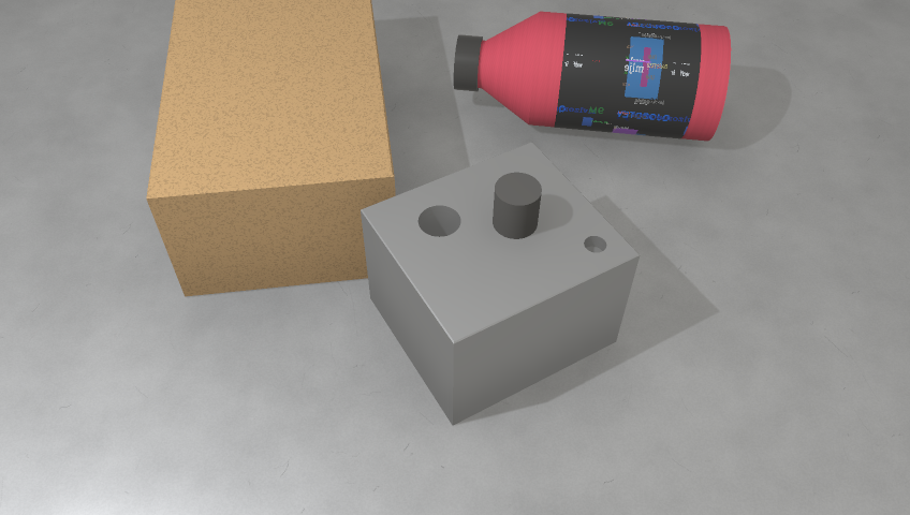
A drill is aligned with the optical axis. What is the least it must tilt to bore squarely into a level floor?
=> 40 degrees
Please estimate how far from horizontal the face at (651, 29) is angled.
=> 3 degrees
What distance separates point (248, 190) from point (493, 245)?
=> 4 inches
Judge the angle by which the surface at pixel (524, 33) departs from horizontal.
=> 34 degrees
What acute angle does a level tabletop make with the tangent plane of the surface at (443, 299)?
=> 0 degrees
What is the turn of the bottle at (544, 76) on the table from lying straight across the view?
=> 7 degrees
